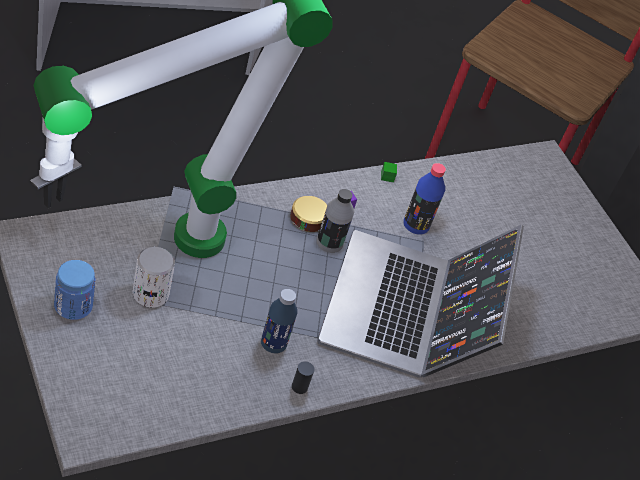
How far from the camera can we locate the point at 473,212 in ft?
8.984

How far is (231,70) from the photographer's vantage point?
3973 millimetres

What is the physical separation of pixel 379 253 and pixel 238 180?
1150 mm

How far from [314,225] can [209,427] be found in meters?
0.566

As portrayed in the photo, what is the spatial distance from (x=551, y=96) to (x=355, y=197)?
1.098 metres

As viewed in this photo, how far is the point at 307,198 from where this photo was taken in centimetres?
260.2

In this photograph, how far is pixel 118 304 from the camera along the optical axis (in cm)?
234.4

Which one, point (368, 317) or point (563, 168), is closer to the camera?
point (368, 317)

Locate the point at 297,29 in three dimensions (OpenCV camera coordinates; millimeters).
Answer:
(-40, -373, 2073)

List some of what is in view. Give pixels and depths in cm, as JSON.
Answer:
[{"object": "can", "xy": [153, 277], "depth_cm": 227.9}]

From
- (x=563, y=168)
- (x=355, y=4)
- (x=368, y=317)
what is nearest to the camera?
(x=368, y=317)

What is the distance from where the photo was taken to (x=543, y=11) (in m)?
3.779

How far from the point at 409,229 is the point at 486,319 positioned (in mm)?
391

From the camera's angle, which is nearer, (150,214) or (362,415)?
(150,214)

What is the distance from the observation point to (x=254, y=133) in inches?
89.20

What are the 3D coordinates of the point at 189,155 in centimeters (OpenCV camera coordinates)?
(-40.8, -26.4, 365.9)

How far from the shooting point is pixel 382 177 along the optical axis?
107.80 inches

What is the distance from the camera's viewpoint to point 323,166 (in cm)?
375.4
